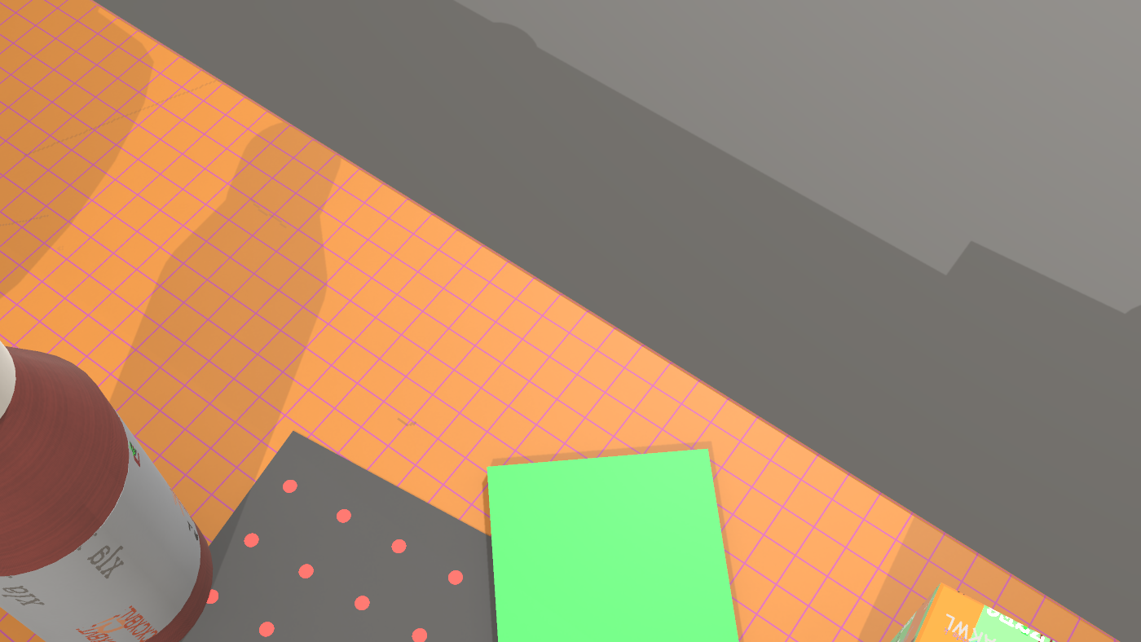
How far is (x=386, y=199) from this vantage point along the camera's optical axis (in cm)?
43.5

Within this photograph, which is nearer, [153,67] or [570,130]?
[153,67]

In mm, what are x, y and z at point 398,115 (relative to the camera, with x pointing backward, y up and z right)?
(-997, 165, -138)

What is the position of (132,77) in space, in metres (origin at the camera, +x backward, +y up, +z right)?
(-0.462, 0.090, -0.162)

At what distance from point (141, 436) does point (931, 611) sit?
24.2 centimetres

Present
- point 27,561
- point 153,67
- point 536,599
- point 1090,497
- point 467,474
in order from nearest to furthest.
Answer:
1. point 27,561
2. point 536,599
3. point 467,474
4. point 153,67
5. point 1090,497

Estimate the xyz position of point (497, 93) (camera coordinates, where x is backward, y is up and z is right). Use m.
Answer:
(-0.879, 0.161, -0.051)

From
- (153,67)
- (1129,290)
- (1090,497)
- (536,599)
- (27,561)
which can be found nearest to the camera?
(27,561)

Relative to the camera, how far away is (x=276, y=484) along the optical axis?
0.382 meters

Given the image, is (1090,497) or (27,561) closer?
(27,561)

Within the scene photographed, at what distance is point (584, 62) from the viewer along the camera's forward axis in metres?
0.788

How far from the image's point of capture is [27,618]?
1.024 feet

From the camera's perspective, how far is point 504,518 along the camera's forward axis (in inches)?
14.65

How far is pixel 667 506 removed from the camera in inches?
14.75

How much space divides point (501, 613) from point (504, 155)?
0.618 m

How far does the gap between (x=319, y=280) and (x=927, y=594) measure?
0.218m

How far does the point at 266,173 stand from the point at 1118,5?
357 mm

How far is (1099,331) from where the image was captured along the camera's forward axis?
67.8 cm

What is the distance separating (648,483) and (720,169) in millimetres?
435

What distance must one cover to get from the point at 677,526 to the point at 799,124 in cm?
38.7

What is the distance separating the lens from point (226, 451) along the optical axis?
0.387 metres

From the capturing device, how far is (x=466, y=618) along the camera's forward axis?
36.1cm

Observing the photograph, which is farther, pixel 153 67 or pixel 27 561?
pixel 153 67
